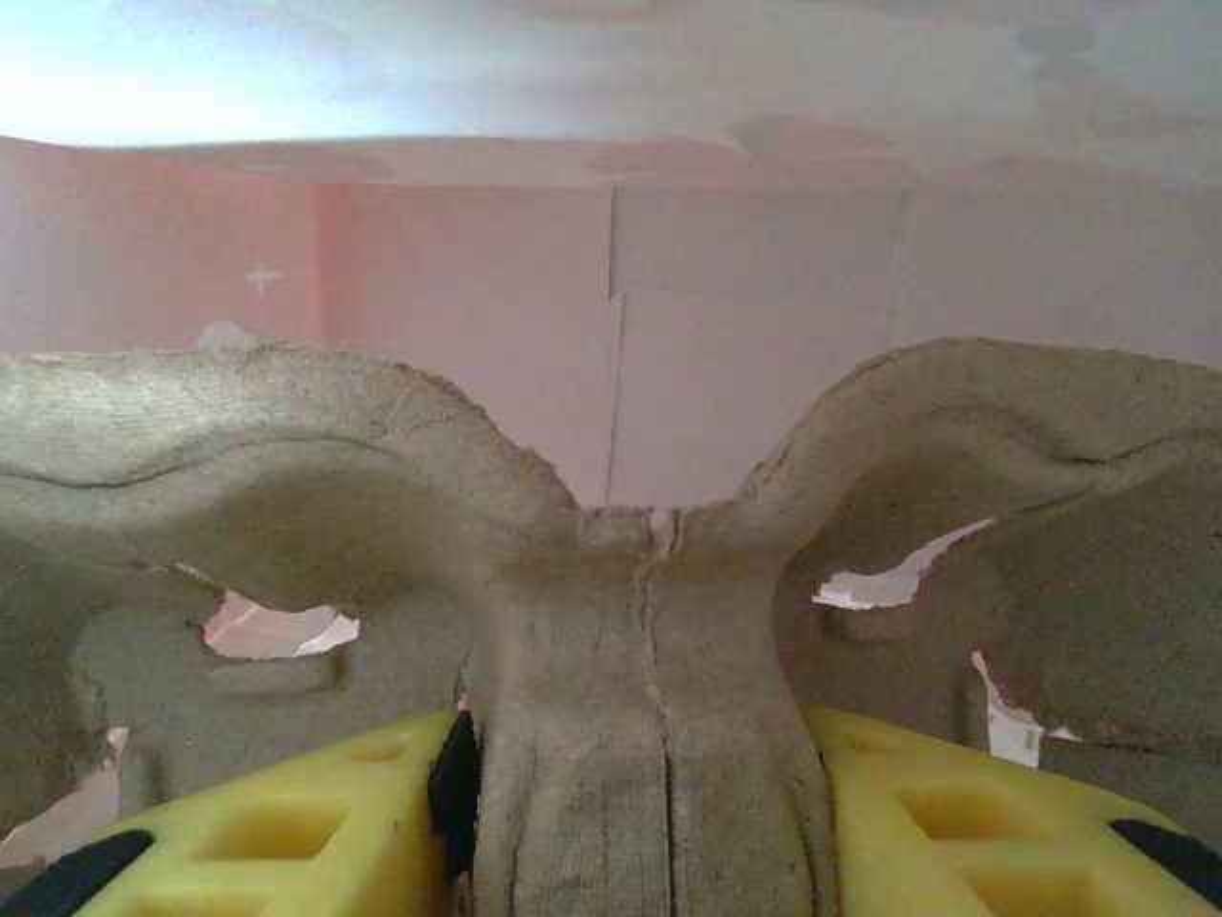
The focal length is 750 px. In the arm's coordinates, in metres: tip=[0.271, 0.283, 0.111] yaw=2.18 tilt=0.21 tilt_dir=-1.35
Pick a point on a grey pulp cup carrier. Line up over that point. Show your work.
Grey pulp cup carrier: pixel (640, 629)
Going straight down, the gripper lands at: (698, 463)
Error right in the image ≈ 0.004 m
Error up in the image ≈ 0.025 m (measured in the arm's xy plane; from this camera angle, the point appears below the landing spot)
Image right, in the arm's axes = (cos(yaw), sin(yaw)) = (cos(2.18), sin(2.18)) = (-0.572, 0.820)
Image up, in the arm's axes = (-sin(yaw), cos(yaw)) = (-0.820, -0.572)
Move = error right * image right + error up * image up = 0.004 * (-0.572, 0.820) + 0.025 * (-0.820, -0.572) = (-0.023, -0.011) m
Goal = tip + move = (0.271, 0.283) + (-0.023, -0.011) = (0.248, 0.272) m
Distance to move = sqrt((-0.023)^2 + (-0.011)^2) = 0.025 m
Lined up before the move (within 0.02 m)? 0.025 >= 0.02, so no
